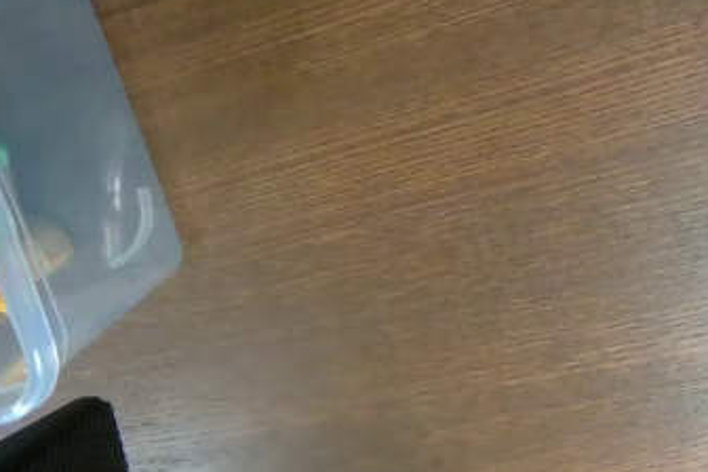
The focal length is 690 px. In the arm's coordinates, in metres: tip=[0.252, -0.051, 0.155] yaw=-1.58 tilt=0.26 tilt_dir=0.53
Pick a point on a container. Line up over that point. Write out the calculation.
Container: at (24, 165)
Where the gripper would land: (501, 186)
Error right in the picture ≈ -0.134 m
Error up in the picture ≈ 0.019 m
Picture right, in the arm's axes = (cos(yaw), sin(yaw)) = (cos(-1.58), sin(-1.58)) = (-0.009, -1.000)
Picture up, in the arm's axes = (-sin(yaw), cos(yaw)) = (1.000, -0.009)
Move = error right × picture right + error up × picture up = -0.134 × (-0.009, -1.000) + 0.019 × (1.000, -0.009) = (0.020, 0.134) m
Target = tip + move = (0.252, -0.051) + (0.020, 0.134) = (0.272, 0.083) m
Length of the move = √(0.020² + 0.134²) = 0.135 m
Lined up to begin with (within 0.02 m)? 0.135 ≥ 0.02, so no
